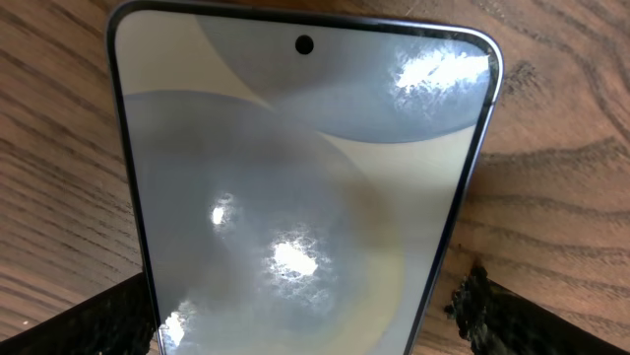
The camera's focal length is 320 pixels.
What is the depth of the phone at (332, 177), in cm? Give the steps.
Physical size ≈ 8.1 cm
Opposite edges: (129, 177), (469, 177)
Apparent size = 469 - 129 = 340 px
Distance from the camera = focal length · physical size / apparent size = 320 · 8.1 / 340 = 7.6 cm
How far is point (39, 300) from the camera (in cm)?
9.8
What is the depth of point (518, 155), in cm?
7.6
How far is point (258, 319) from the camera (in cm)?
9.3
